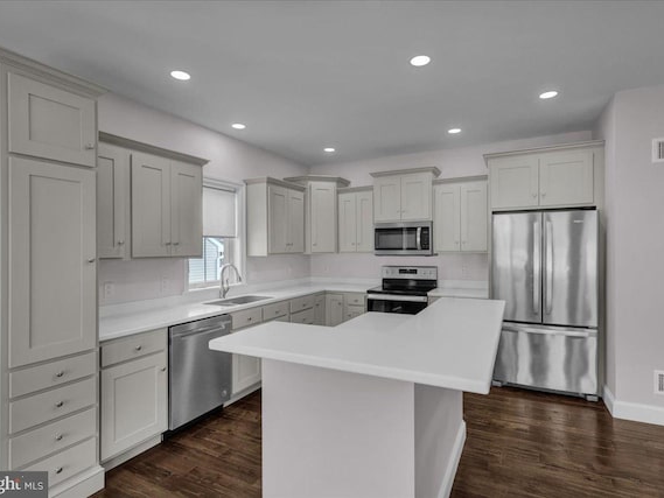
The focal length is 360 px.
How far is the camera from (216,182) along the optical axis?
4.08 m

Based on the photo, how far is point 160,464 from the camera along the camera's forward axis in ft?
8.27

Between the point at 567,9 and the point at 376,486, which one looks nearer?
the point at 376,486

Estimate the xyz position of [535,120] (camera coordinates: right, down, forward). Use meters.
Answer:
(2.10, -1.33, 3.68)

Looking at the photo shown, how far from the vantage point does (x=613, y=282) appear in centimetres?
318

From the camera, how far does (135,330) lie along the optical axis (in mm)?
2537

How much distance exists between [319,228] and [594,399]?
3.63 metres

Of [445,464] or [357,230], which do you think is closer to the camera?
[445,464]

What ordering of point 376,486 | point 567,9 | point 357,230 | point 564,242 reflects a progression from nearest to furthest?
point 376,486 → point 567,9 → point 564,242 → point 357,230

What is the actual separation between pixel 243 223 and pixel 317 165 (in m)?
1.86

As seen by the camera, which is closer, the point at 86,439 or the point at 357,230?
the point at 86,439

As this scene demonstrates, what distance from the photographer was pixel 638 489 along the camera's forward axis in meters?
2.16

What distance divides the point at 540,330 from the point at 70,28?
4.45 m

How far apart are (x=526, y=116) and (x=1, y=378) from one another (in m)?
4.46

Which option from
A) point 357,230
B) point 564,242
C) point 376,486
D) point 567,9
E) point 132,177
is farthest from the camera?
point 357,230

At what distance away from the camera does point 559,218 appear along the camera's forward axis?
3.47 metres

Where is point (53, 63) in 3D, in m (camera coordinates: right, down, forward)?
(-1.94, -1.29, 2.57)

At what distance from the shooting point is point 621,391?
3.08 m

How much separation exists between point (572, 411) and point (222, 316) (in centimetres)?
327

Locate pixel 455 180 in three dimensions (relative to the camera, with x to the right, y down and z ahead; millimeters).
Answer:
(1520, -844, 4393)

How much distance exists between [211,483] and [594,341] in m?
3.49

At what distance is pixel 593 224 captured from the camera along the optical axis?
3.33m

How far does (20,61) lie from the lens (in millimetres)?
1906
